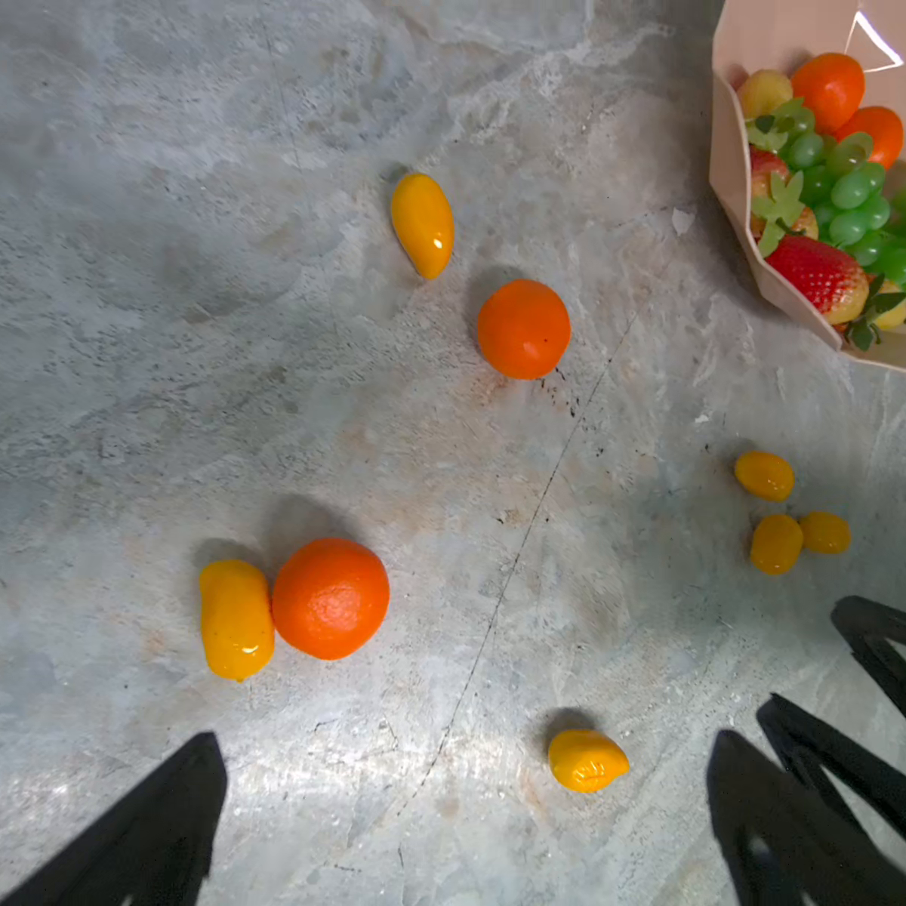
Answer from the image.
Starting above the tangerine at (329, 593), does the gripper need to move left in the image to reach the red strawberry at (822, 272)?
No.
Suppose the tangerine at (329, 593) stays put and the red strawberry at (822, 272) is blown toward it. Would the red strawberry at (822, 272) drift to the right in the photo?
No.
